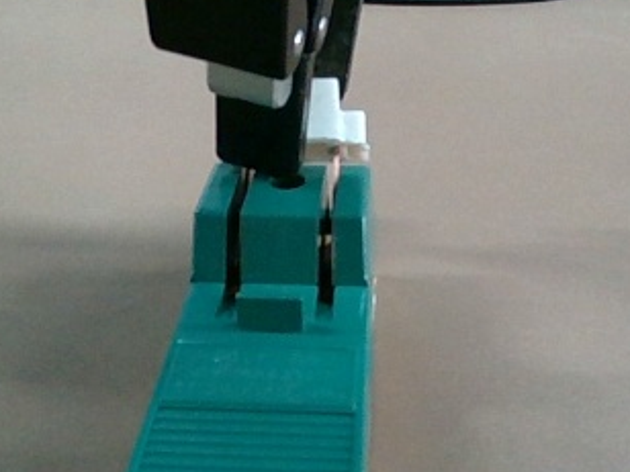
Query: In this picture, how far from the camera is the slim dark-green load switch at <258, 436>? Reply in plain English. Write "null" for anything that's not in the picture.
Result: That's 5.8in.
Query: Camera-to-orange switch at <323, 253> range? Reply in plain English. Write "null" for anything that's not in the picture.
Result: null
